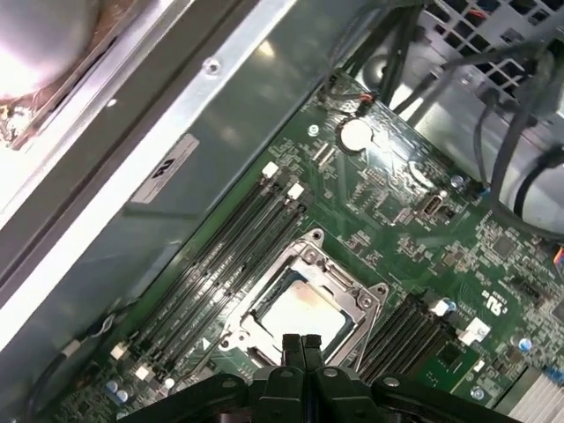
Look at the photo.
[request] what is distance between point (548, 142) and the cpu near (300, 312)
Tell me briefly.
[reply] About 0.207m.
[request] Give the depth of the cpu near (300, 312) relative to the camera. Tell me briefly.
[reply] 0.223m from the camera.
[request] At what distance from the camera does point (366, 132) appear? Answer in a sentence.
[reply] It's about 0.226m away.
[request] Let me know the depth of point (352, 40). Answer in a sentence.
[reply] I'd say 0.225m.
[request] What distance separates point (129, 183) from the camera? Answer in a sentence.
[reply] Its depth is about 0.084m.
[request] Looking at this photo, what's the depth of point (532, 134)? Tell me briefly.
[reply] Around 0.243m.
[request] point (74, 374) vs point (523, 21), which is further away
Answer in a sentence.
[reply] I think point (74, 374).
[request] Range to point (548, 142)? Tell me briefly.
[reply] Estimated at 0.239m.
